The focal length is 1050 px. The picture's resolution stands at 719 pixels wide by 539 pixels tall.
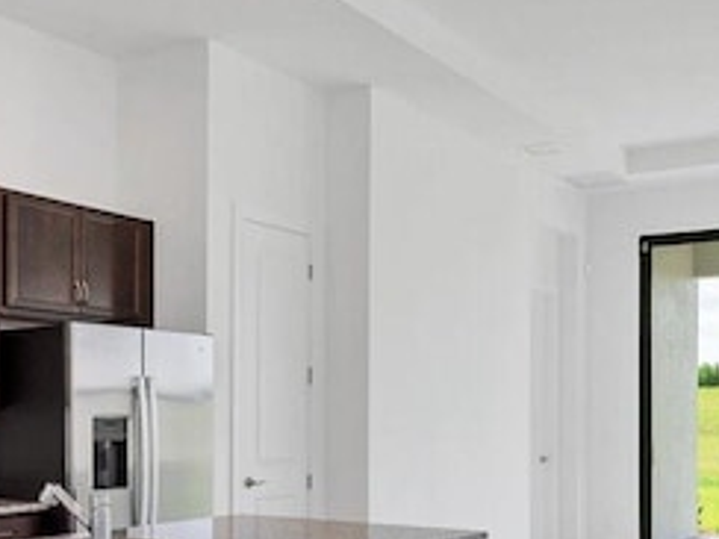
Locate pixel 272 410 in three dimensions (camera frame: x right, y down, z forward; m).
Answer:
(-0.45, 0.76, 5.60)

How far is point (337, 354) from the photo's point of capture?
19.4 feet

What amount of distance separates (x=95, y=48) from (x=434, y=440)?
9.44 feet

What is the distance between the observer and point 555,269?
8578mm

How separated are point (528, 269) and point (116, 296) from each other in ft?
11.4

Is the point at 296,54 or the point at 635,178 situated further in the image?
the point at 635,178

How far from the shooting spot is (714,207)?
26.5 ft

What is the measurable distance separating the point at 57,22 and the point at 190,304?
1428 millimetres

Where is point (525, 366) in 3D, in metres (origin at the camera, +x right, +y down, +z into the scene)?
(1.23, 0.72, 7.58)

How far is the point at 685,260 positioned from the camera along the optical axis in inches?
328

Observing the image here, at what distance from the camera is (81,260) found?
202 inches

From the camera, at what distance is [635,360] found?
8326 mm

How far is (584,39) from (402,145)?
4.13 feet

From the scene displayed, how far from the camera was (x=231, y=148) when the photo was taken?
5.51m

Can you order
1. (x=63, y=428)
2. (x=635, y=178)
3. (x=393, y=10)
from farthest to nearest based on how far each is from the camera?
1. (x=635, y=178)
2. (x=393, y=10)
3. (x=63, y=428)

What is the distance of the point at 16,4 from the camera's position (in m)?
5.04

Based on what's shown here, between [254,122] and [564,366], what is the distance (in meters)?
3.91

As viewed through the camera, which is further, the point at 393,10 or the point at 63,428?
the point at 393,10

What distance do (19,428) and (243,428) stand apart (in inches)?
44.6

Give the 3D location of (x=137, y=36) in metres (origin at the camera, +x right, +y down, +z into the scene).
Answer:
(-1.05, -1.10, 5.38)

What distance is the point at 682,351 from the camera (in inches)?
325

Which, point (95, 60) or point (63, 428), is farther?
point (95, 60)

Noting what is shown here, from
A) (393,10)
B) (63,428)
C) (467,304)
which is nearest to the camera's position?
(63,428)
